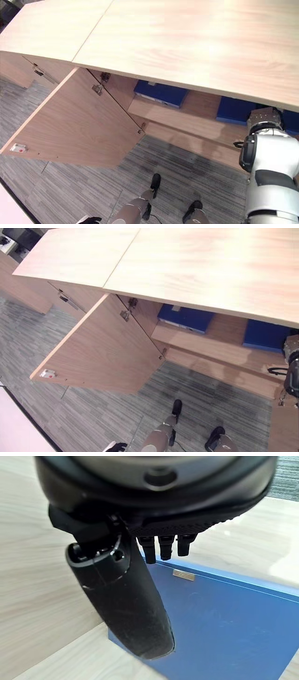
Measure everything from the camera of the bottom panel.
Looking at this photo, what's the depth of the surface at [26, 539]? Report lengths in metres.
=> Approximately 0.202 m.
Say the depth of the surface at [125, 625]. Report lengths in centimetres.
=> It's about 7.3 cm away.
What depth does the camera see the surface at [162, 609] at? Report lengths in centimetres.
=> The surface at [162, 609] sits about 8.5 cm away.
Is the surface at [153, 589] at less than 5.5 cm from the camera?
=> No
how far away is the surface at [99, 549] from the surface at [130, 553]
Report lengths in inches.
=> That's roughly 0.5 in.
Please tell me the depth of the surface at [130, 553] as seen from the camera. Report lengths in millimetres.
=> 63 mm from the camera.
